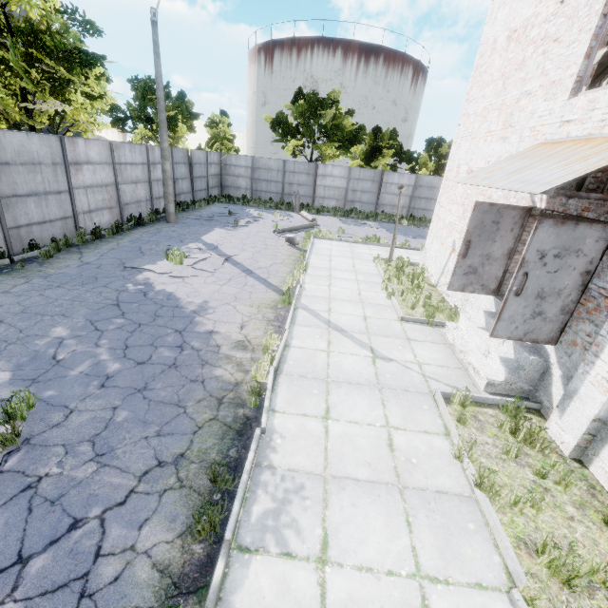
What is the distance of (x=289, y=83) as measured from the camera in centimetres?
7812

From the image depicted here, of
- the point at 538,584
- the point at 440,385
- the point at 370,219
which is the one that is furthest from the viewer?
the point at 370,219

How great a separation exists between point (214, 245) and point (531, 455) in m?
12.3

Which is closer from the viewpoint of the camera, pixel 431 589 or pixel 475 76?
pixel 431 589

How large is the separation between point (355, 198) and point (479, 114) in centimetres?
1839

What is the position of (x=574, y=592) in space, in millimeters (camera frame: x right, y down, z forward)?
(2787, 2973, 3135)

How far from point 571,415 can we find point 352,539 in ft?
13.2

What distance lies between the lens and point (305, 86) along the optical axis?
253ft

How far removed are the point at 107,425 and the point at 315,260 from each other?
9.86 meters

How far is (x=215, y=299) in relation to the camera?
8609 millimetres

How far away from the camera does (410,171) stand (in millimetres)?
30453

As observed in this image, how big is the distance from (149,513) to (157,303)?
18.4ft

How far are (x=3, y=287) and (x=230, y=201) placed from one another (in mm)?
19032

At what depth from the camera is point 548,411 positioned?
5.51 m

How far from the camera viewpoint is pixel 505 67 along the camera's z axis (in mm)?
8477

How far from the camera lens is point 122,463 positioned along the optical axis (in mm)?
3969

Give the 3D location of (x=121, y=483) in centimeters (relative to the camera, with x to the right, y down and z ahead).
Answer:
(-225, 220, 373)

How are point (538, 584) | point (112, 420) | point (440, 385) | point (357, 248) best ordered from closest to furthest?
1. point (538, 584)
2. point (112, 420)
3. point (440, 385)
4. point (357, 248)

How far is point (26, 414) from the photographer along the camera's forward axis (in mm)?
4332

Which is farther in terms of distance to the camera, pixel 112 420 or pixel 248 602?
pixel 112 420

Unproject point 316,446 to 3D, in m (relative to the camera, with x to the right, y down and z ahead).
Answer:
(0.19, 2.11, 4.51)

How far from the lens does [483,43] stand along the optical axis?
10109mm

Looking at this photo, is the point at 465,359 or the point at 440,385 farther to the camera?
the point at 465,359
